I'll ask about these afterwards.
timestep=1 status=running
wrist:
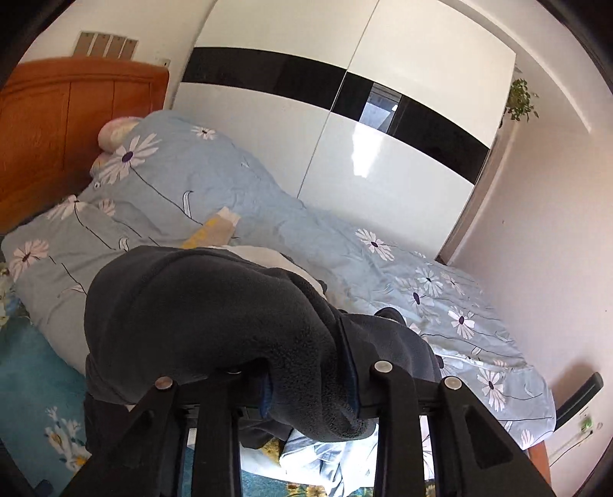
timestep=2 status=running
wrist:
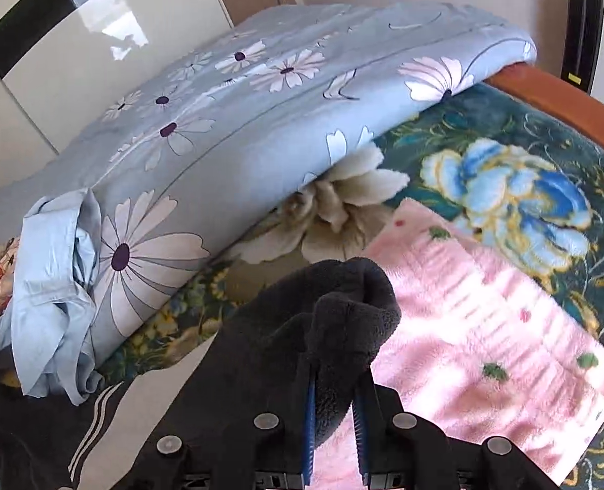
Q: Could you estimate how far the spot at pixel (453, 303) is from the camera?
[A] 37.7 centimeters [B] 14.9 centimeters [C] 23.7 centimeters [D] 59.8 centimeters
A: [B] 14.9 centimeters
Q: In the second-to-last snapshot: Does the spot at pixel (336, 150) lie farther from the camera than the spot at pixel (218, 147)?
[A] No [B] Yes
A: [B] Yes
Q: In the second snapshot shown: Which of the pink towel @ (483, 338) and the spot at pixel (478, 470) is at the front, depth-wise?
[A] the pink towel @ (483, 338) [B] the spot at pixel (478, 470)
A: [B] the spot at pixel (478, 470)
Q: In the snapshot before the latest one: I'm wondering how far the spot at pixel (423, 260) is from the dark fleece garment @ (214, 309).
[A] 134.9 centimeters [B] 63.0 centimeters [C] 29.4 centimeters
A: [A] 134.9 centimeters
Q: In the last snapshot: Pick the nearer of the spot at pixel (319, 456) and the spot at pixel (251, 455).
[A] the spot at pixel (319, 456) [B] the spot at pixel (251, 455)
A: [B] the spot at pixel (251, 455)
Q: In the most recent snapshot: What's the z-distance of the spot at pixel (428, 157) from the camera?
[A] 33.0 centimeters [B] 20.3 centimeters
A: [A] 33.0 centimeters
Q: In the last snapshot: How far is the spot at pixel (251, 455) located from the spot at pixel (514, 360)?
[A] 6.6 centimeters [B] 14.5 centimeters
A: [B] 14.5 centimeters
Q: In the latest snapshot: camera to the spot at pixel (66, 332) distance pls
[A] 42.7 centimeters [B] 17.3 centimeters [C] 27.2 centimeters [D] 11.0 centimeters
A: [C] 27.2 centimeters
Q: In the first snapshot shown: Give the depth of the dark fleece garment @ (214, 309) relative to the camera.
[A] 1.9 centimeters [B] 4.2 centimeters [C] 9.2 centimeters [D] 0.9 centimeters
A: [C] 9.2 centimeters
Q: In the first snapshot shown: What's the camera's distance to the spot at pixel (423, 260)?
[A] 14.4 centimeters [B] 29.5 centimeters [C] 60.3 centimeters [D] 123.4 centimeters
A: [D] 123.4 centimeters
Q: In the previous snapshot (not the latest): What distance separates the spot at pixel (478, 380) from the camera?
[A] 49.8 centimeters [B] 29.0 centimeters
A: [A] 49.8 centimeters
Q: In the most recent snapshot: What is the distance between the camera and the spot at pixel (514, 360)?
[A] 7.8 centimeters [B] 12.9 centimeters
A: [B] 12.9 centimeters
